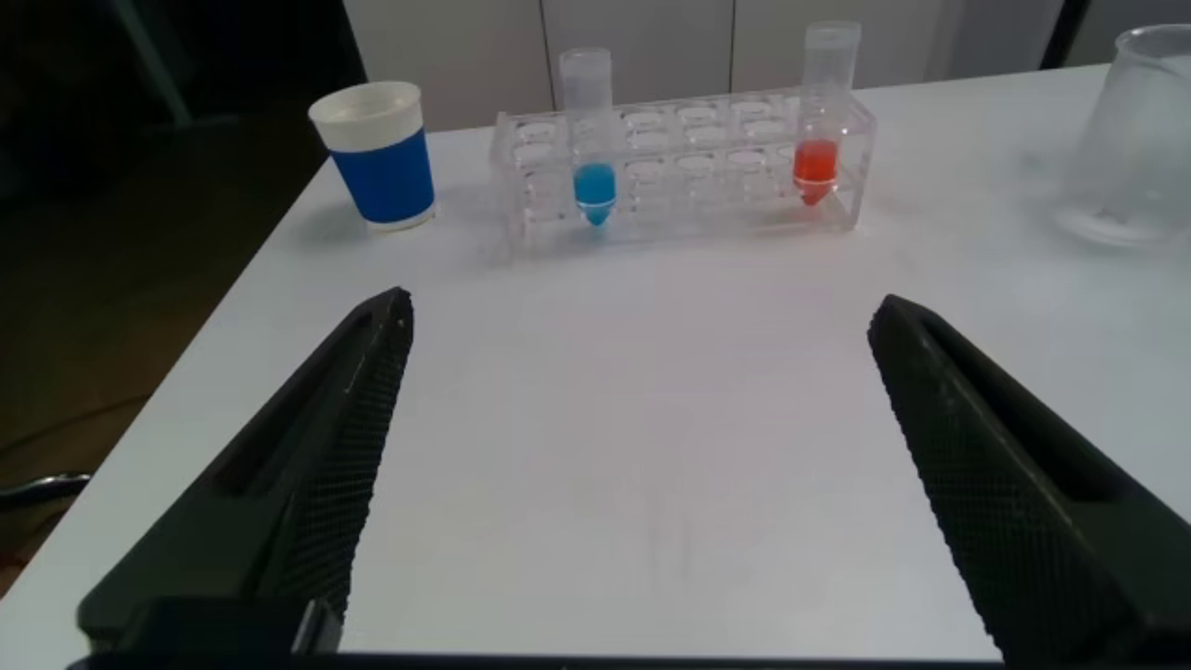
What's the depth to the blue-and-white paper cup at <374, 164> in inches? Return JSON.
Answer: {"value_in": 16.6}
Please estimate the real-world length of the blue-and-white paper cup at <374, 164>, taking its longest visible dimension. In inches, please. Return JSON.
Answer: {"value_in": 4.2}
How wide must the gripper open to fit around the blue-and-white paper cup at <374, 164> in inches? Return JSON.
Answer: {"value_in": 2.6}
